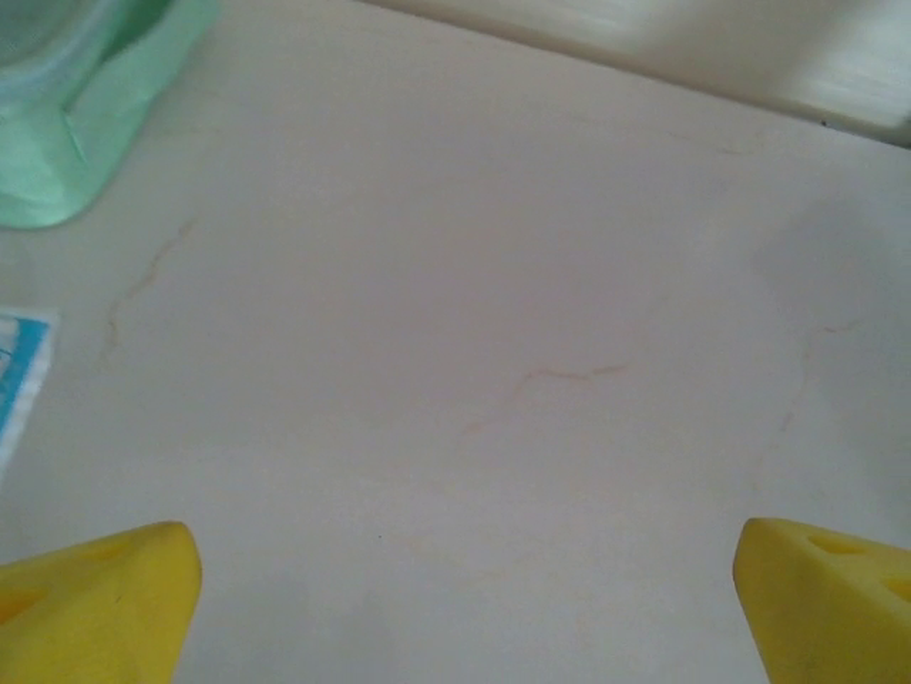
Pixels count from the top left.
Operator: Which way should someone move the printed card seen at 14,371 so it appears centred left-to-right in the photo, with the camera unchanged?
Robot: right
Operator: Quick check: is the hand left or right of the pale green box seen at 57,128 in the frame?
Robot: right
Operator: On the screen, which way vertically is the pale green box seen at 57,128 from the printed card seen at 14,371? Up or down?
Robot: up
